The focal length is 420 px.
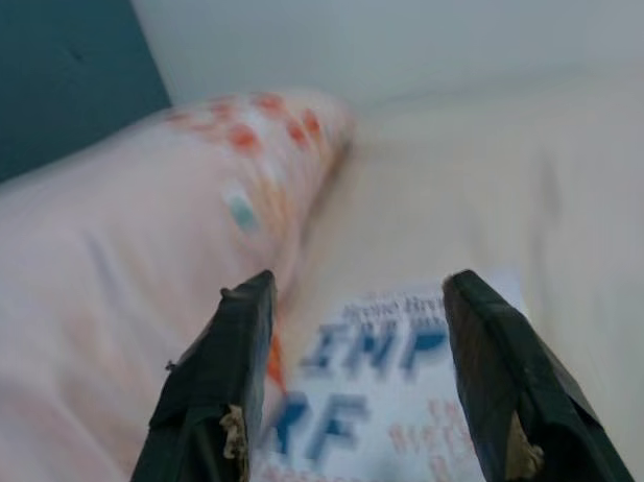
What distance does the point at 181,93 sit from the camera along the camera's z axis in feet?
3.03

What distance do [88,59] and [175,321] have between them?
762 millimetres

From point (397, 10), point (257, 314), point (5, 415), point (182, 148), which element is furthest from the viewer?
point (397, 10)

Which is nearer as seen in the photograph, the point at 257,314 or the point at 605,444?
the point at 605,444

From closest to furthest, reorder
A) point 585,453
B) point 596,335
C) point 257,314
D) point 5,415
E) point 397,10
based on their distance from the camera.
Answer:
point 585,453
point 257,314
point 5,415
point 596,335
point 397,10

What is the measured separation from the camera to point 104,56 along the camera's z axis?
82.7 cm

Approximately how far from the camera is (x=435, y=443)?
19.0 cm

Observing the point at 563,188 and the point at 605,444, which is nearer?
the point at 605,444

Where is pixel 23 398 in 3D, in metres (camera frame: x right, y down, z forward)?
(-0.117, 0.062, 0.165)

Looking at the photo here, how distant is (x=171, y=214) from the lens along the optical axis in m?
0.28

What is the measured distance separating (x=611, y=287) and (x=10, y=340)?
32.1 centimetres

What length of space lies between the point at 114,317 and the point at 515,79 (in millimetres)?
844

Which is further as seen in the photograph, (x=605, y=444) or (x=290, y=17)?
(x=290, y=17)

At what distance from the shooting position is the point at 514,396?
0.221ft

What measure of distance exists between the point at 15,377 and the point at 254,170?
251 mm

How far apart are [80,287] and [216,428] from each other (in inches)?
7.03

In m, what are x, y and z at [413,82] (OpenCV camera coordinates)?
(0.185, -0.320, 0.851)

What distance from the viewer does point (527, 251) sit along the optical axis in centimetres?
31.1

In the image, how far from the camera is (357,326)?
0.28m

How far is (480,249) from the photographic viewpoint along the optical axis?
1.068 ft

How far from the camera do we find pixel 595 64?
807mm

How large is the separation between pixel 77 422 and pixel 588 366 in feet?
0.79

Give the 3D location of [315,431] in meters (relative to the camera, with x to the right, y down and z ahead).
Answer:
(-0.003, 0.096, 0.214)
